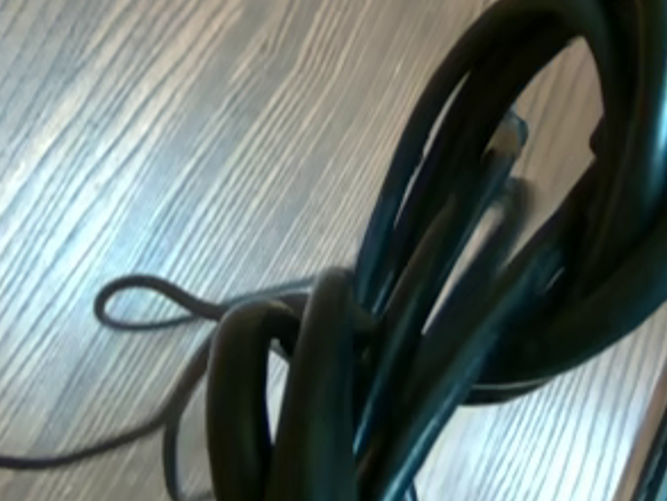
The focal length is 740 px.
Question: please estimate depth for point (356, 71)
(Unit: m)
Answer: The depth is 0.404 m.

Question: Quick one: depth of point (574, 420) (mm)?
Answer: About 405 mm from the camera.

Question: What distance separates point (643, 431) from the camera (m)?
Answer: Estimated at 0.415 m.

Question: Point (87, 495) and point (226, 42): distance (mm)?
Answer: Approximately 234 mm.

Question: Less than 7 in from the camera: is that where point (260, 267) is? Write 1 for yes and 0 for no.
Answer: 0

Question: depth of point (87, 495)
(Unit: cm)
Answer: Point (87, 495) sits about 33.9 cm away.

